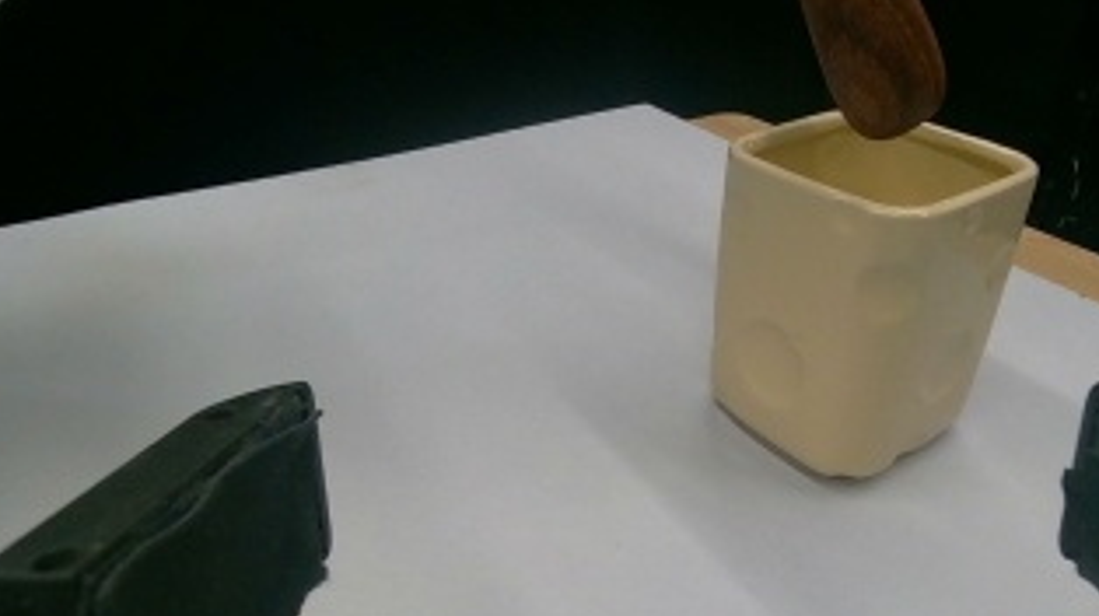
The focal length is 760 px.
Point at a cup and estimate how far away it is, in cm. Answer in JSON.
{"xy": [869, 299], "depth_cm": 22.8}
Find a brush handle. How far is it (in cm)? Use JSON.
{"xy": [866, 22], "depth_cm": 19.8}
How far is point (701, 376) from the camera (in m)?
0.334
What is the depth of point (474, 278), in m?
0.409
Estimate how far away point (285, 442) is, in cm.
7.8
